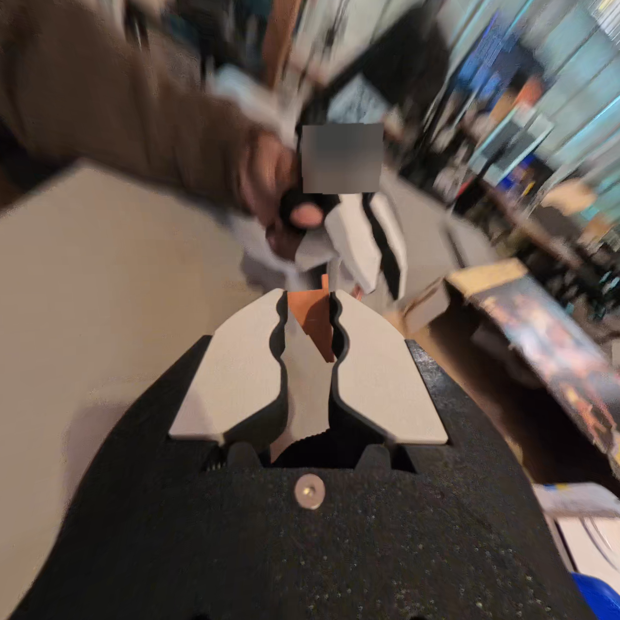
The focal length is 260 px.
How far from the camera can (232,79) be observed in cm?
52.1

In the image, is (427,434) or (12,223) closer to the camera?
(427,434)

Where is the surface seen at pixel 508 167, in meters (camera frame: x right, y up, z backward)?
(1.215, 0.875, -1.592)

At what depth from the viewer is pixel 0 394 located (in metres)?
0.140

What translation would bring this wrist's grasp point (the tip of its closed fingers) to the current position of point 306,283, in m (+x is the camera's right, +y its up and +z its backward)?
(-0.004, 0.023, -0.156)

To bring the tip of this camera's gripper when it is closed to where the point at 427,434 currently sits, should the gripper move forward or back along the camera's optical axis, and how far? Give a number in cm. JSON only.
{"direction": "back", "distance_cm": 8.0}

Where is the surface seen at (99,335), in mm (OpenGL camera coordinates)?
(-143, -17, -177)

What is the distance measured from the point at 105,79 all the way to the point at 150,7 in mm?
239

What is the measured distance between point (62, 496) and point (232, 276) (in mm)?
185

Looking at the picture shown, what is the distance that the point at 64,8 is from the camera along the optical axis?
0.213 meters

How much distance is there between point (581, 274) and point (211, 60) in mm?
3793

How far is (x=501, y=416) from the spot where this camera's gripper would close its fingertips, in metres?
0.330

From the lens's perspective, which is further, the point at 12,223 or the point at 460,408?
the point at 12,223

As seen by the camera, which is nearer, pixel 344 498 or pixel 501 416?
pixel 344 498

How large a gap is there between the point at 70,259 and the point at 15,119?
165 millimetres

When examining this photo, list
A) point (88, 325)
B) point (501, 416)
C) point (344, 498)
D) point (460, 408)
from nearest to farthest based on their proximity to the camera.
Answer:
point (344, 498), point (460, 408), point (88, 325), point (501, 416)

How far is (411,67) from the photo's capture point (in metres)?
0.166

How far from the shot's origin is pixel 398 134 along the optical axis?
2580 millimetres

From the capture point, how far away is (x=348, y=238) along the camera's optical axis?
0.521 feet

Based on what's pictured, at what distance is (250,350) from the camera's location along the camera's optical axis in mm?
88

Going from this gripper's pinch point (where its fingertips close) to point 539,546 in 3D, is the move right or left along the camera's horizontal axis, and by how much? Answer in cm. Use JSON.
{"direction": "right", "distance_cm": 4.2}

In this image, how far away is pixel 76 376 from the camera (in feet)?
0.522

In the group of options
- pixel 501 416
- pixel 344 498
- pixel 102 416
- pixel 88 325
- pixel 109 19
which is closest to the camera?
pixel 344 498

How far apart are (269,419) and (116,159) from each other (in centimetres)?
31.3

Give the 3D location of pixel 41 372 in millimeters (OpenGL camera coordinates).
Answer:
(-157, -37, -153)

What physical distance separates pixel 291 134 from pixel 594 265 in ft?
14.253

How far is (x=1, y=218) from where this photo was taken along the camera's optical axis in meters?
0.188
